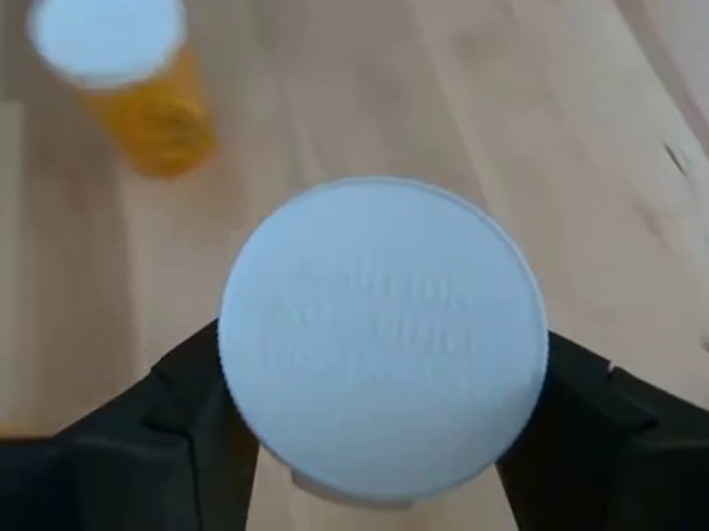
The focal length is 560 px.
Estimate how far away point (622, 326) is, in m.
0.186
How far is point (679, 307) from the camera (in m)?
0.188
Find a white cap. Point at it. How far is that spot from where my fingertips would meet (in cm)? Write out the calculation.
Where the fingertips would meet: pixel (375, 318), depth: about 10.9 cm
White cap: pixel (386, 326), depth: about 7.5 cm
Ahead = object depth - fingertip depth = 7.5 - 10.9 = -3.4 cm
Right of the fingertips: about -0.2 cm
Down from the fingertips: about -0.5 cm
Straight-line distance = sqrt(ahead^2 + right^2 + down^2) = sqrt((-3.4)^2 + (-0.2)^2 + (-0.5)^2) = 3.4 cm
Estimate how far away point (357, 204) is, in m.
0.081
